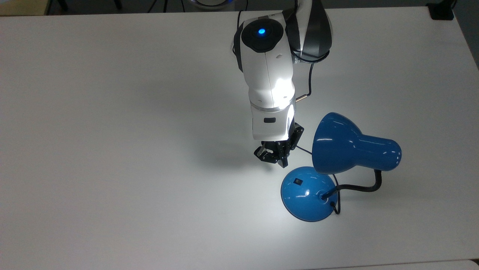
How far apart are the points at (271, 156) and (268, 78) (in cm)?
23.0
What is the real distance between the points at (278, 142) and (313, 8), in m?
0.270
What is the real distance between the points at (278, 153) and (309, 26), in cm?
27.9
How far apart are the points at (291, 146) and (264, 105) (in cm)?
18.7
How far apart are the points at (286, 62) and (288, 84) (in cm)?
5.3
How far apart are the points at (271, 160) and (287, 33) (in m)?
0.276
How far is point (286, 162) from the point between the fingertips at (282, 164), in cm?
1.7
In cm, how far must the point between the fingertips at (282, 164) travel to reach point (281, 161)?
2.4
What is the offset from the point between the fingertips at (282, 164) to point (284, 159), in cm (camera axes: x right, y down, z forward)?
0.0, -1.3, -2.8
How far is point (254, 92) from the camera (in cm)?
59.5
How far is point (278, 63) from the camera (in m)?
0.538
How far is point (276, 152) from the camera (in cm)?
74.1
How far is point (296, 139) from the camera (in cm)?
75.2
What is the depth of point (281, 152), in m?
0.734
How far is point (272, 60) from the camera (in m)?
0.531
